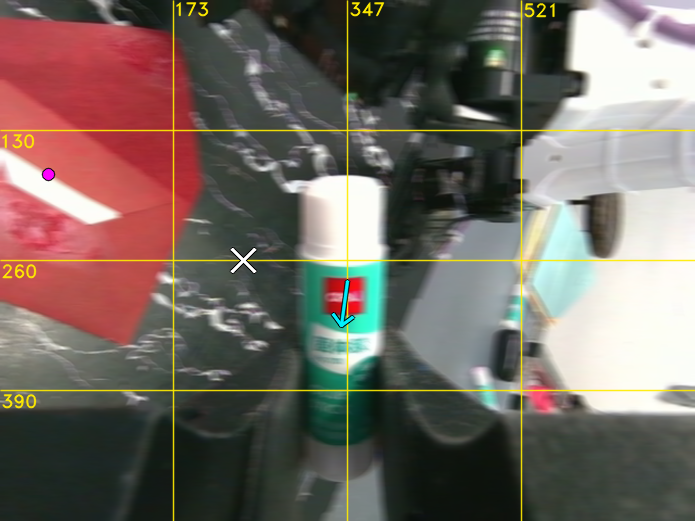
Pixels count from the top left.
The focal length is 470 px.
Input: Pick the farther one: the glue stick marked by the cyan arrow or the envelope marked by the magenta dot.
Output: the envelope
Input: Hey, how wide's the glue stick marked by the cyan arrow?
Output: approximately 1.9 centimeters
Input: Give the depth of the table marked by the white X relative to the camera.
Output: approximately 38.7 centimeters
